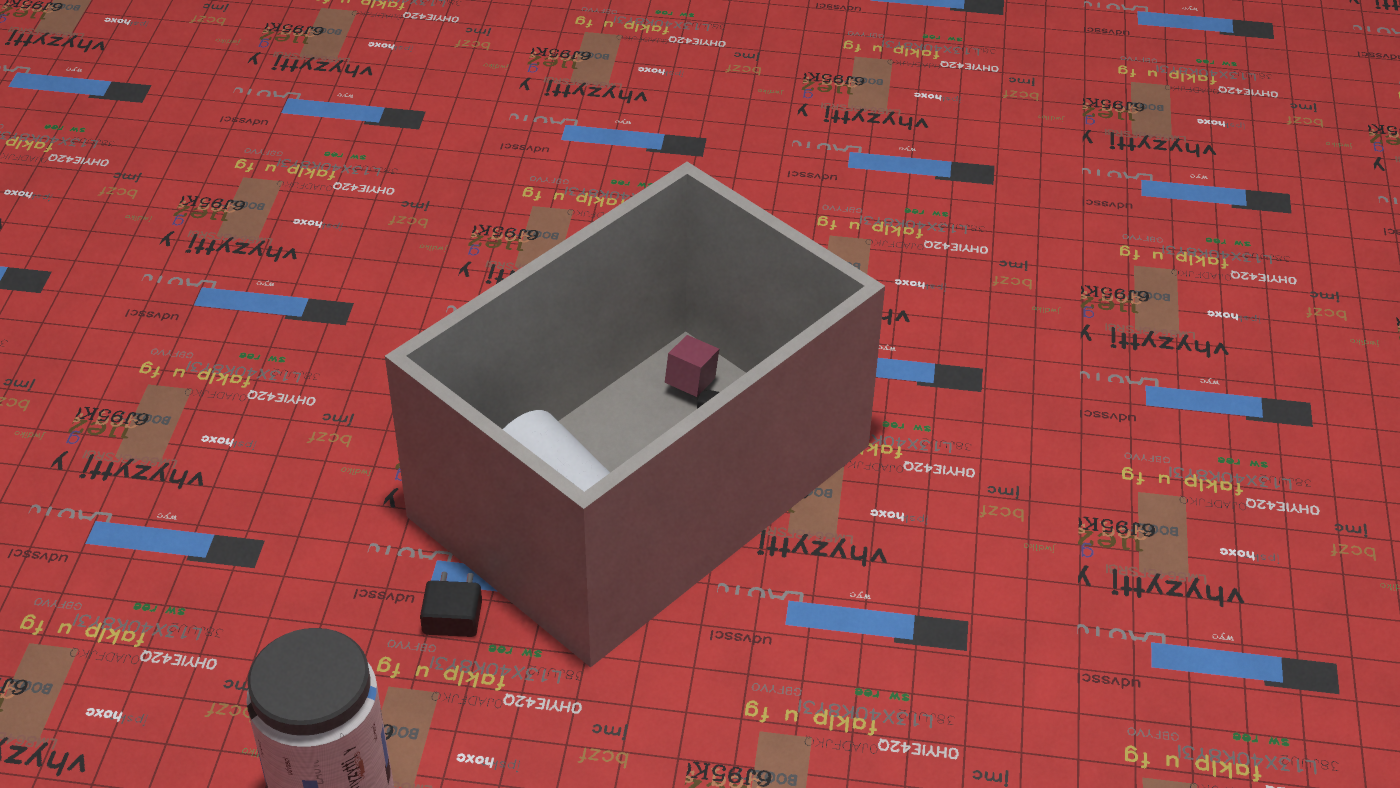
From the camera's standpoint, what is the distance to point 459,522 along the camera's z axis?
147.6 centimetres

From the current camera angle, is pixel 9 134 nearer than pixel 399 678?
No

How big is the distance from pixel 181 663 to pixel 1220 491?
0.783m

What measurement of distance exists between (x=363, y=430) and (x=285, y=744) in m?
0.398

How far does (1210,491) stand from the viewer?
1.568 metres

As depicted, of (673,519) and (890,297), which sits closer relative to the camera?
(673,519)

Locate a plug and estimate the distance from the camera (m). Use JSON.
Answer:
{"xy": [451, 607], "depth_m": 1.450}

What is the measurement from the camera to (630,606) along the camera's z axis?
4.726 ft

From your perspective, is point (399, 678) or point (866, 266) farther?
point (866, 266)

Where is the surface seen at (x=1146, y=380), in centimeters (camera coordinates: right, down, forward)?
(36.0, -1.1, 165.1)

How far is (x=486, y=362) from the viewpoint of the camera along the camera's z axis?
149.4 cm

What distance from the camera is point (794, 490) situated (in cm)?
153.9

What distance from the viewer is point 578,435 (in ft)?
5.239

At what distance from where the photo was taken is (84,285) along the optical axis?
1.715m

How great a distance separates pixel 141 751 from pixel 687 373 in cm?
49.8

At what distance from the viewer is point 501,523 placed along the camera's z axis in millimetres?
1425

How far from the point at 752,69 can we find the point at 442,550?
64.2 centimetres

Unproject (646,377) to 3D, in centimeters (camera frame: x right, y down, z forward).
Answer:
(-4.3, -1.3, 164.2)
